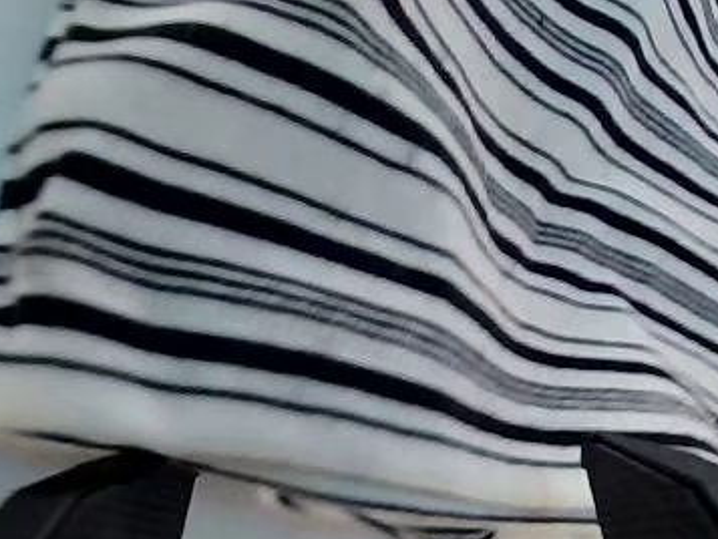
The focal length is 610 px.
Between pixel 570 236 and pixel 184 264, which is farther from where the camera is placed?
pixel 570 236

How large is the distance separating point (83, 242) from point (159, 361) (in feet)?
0.064

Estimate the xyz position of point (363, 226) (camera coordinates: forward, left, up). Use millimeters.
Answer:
(99, -1, 7)

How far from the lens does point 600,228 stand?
148 millimetres

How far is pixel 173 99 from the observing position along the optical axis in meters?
0.096

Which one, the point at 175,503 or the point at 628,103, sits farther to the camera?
the point at 628,103

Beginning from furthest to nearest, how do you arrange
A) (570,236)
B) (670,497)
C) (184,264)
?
(570,236) → (184,264) → (670,497)

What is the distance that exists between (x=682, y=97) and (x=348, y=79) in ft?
0.371

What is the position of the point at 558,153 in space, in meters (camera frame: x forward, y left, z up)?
(0.146, -0.047, 0.027)

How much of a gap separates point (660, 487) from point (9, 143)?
0.360 ft

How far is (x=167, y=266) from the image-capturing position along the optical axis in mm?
91

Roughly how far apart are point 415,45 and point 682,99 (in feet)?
0.316

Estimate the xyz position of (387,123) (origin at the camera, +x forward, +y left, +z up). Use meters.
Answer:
(0.103, -0.005, 0.023)

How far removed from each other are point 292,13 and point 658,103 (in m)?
0.108

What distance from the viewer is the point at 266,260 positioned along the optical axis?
93 mm

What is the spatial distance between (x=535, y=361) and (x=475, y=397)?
0.91 inches

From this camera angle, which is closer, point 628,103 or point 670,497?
point 670,497

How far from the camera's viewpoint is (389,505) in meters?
0.101

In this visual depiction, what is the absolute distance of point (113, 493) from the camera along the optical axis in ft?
0.241

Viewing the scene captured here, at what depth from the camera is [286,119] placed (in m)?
0.098

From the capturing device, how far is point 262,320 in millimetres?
91

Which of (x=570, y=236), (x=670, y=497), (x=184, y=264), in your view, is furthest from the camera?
(x=570, y=236)

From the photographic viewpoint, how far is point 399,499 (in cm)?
10.0
